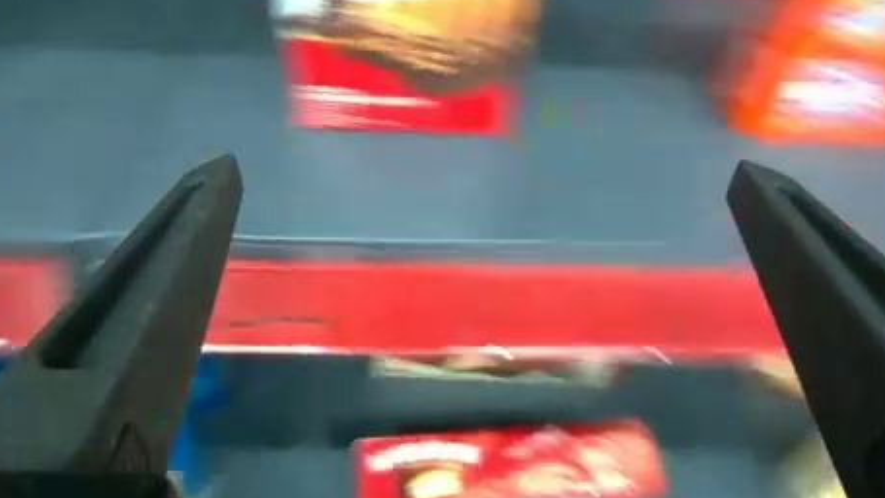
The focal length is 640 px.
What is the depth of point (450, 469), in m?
0.525
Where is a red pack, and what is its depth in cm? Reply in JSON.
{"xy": [506, 475], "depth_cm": 52.1}
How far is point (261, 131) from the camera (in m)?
0.298
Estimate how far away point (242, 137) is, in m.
0.294
